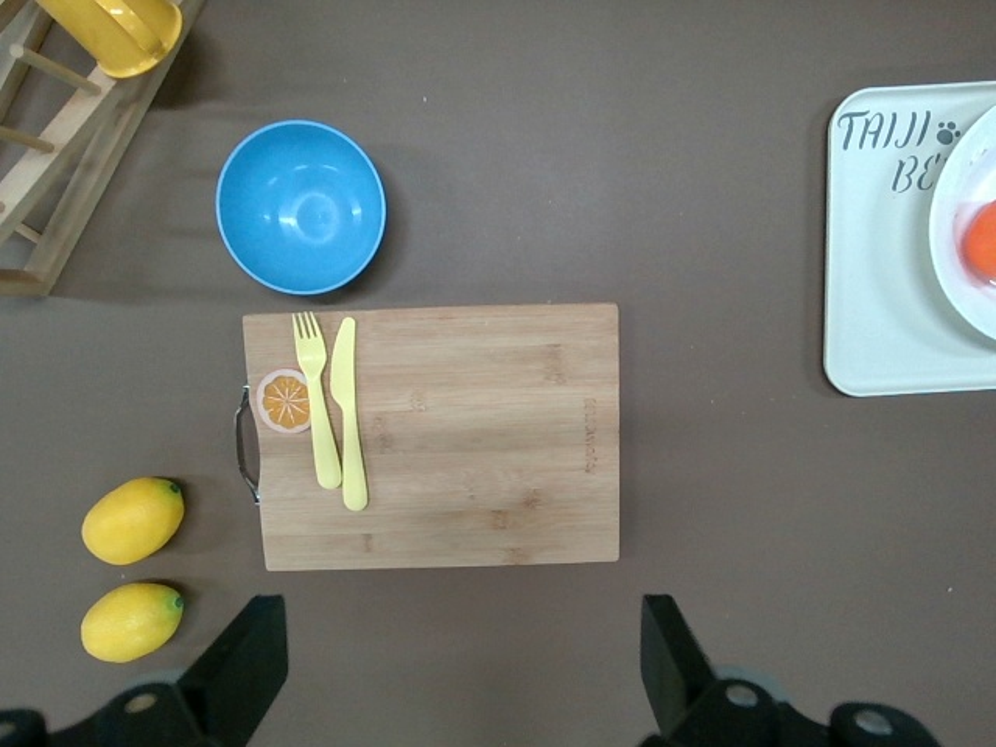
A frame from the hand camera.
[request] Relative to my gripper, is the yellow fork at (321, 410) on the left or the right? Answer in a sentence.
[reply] Measured against the claw, the yellow fork at (321, 410) lies left.
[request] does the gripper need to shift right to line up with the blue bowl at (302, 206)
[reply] Nope.
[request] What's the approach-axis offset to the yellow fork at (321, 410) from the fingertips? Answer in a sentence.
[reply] Depth-wise, along the approach, the yellow fork at (321, 410) lies in front of the fingers by 37.1 centimetres.
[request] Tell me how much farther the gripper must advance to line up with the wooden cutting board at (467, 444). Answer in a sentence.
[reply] The forward distance from the fingertips along the approach axis to the wooden cutting board at (467, 444) is 37.9 centimetres.
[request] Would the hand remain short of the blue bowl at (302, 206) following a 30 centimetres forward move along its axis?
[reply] Yep.
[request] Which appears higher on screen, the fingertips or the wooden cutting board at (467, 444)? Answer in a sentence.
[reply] In the image, the wooden cutting board at (467, 444) appears higher than the fingertips.
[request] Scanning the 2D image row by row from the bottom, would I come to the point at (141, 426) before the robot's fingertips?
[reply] Nope.
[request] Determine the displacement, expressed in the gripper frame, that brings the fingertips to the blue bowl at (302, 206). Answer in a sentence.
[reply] It's 16.2 centimetres to the left, 18.0 centimetres up and 36.8 centimetres forward in the gripper's frame.
